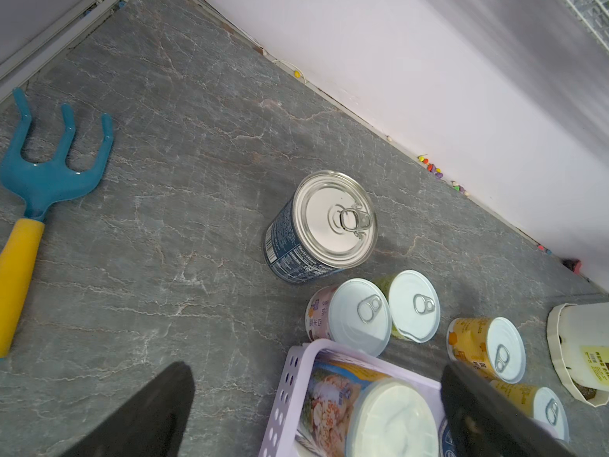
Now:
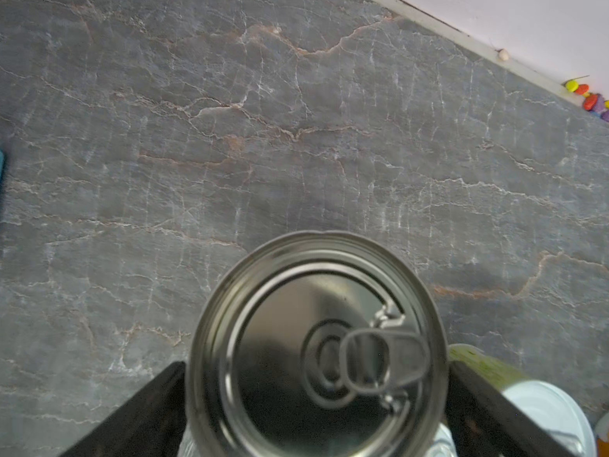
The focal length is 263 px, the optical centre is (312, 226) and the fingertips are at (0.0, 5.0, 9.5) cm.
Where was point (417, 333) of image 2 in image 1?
[367, 213]
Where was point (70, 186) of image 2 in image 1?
[154, 164]
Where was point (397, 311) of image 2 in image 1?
[359, 204]
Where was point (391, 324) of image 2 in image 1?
[358, 209]
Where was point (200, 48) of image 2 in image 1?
[238, 104]
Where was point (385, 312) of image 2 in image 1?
[355, 205]
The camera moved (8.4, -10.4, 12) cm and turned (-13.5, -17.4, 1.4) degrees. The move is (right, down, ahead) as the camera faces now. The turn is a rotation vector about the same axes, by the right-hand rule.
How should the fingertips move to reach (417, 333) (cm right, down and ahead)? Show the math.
In image 1: (367, 213)
Lens distortion: small
With the camera's turn undone = (367, 213) rotated by (13.5, 17.4, -1.4) degrees = (463, 140)
Shift in y = 140 - 333 = -193 px
Pixels from centre = 140 - 226 = -86 px
Depth = (focal length * move down - pixels from centre * move ahead) / shift = (263 * (-10.4) - (-86) * 12) / (-193) = (-2735.2 - (-1032)) / (-193) = -1703.2 / (-193) = 8.8 cm
Right of the camera ~ 3.5 cm
Down from the camera ~ 3.4 cm
From the fingertips = (right, down, depth) - fingertips = (3.5, 3.4, 8.8) - (0.0, 5.0, 9.5) = (3.5, -1.6, -0.7) cm
If I closed now, would that point be between the fingertips? maybe
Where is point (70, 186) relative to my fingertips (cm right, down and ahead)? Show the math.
In image 1: (154, 164)
Lens distortion: small
With the camera's turn undone = (154, 164) rotated by (13.5, 17.4, -1.4) degrees = (239, 109)
Shift in x = 239 - 70 = 169 px
Pixels from centre = 239 - 312 = -73 px
Depth = (focal length * move right - pixels from centre * move ahead) / shift = (263 * 8.4 - (-73) * 12) / 169 = (2209.2 - (-876)) / 169 = 3085.2 / 169 = 18.3 cm
Right of the camera ~ -16.9 cm
Down from the camera ~ -2.6 cm
From the fingertips = (right, down, depth) - fingertips = (-16.9, -2.6, 18.3) - (0.0, 5.0, 9.5) = (-16.9, -7.6, 8.8) cm
If I closed now, would that point be between the fingertips? no
